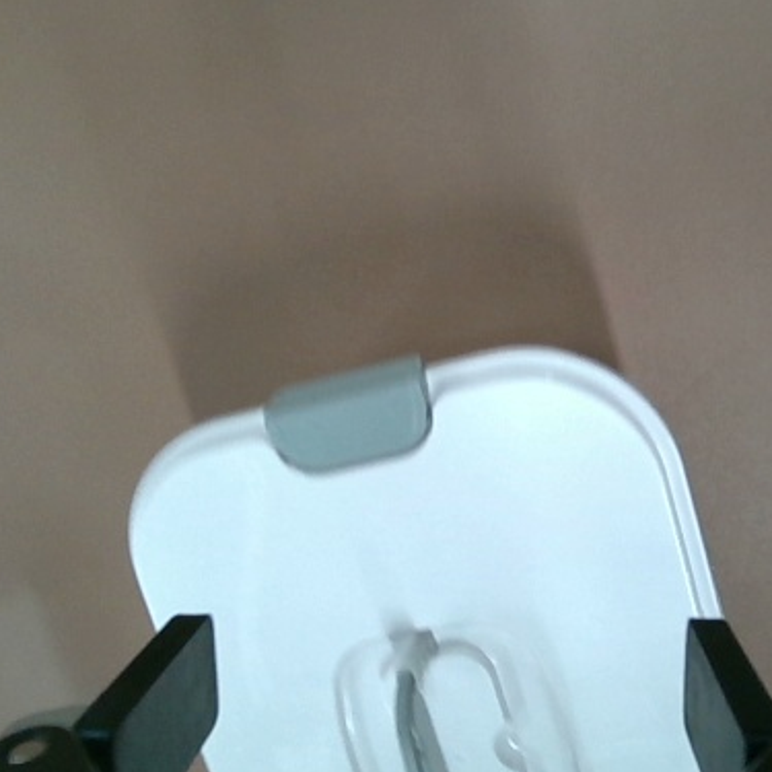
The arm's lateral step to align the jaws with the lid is 1.2 centimeters to the left.
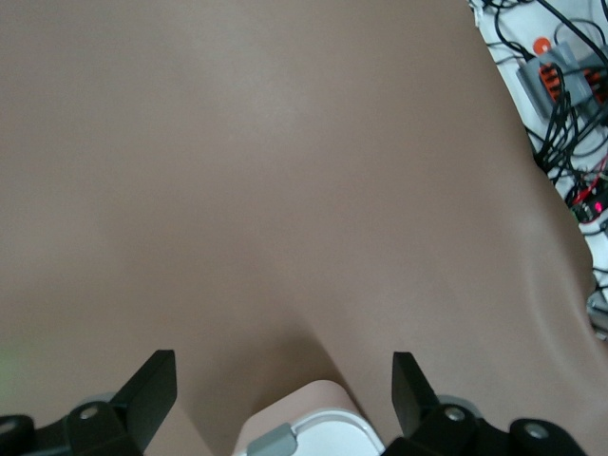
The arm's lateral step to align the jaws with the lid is 4.5 centimeters to the right.
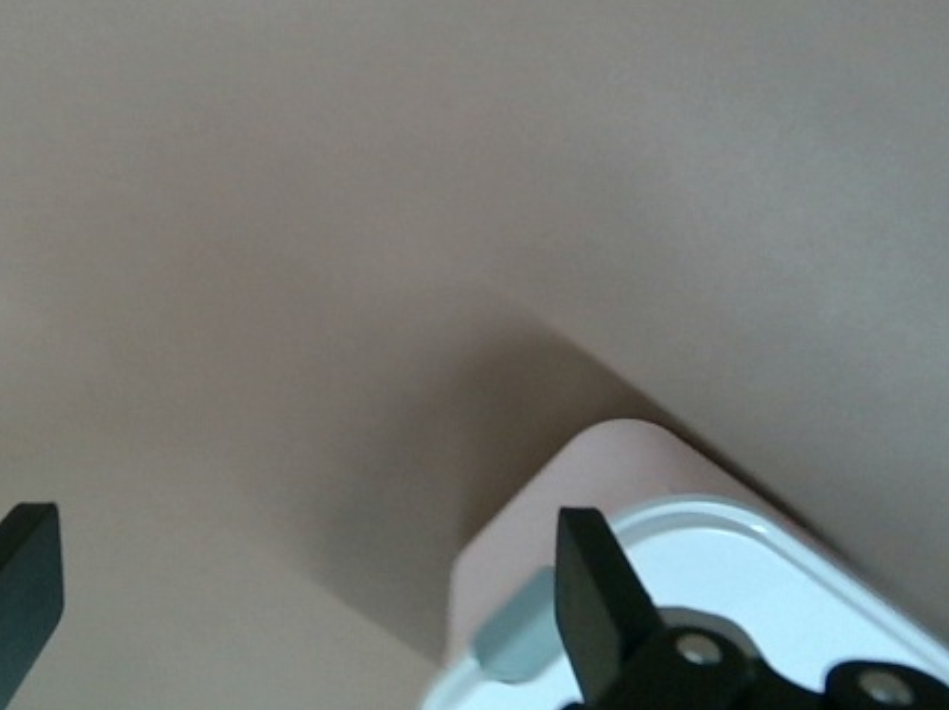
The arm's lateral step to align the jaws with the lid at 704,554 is 17.7 centimeters to the right.
